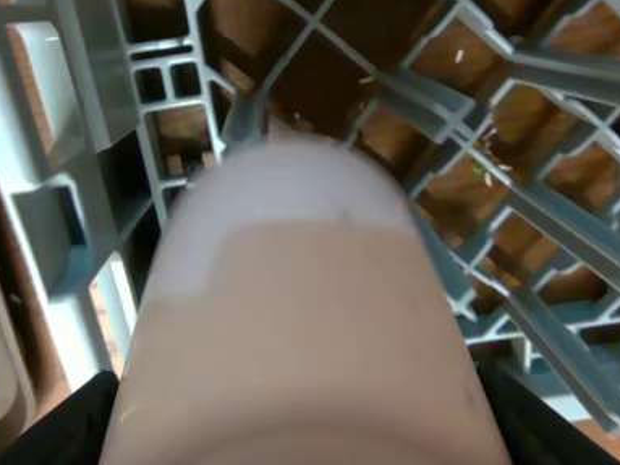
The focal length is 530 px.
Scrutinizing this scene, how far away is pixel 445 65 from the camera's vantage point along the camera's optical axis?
21.5cm

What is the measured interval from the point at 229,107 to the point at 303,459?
16.0cm

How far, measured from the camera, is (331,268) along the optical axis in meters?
0.09

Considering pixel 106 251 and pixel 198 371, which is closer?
pixel 198 371

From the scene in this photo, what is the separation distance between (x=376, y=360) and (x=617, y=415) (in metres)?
0.14

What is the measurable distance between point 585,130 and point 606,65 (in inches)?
2.41

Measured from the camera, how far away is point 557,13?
20.1 centimetres

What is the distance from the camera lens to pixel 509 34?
214 millimetres

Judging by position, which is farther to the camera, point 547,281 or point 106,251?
point 547,281

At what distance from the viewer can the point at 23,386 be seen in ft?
0.82

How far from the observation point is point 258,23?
0.20 metres

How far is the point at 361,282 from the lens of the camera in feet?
0.30

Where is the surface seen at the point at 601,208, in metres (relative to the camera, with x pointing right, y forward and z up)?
(0.126, 0.232, 0.011)

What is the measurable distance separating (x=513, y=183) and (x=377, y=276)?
0.15 metres

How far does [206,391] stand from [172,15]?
0.542ft

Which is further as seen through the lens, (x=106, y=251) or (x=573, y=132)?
(x=573, y=132)

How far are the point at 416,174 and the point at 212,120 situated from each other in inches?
3.45

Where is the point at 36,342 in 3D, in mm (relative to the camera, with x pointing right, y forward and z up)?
(-133, 249, -53)

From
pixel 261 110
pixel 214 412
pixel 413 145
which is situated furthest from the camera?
pixel 413 145

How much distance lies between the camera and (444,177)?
233 mm

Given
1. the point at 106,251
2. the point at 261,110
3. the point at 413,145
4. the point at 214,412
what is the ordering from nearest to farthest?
1. the point at 214,412
2. the point at 106,251
3. the point at 261,110
4. the point at 413,145

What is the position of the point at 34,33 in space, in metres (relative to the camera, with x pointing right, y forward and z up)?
(-0.071, 0.130, 0.051)

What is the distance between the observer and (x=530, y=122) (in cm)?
22.9
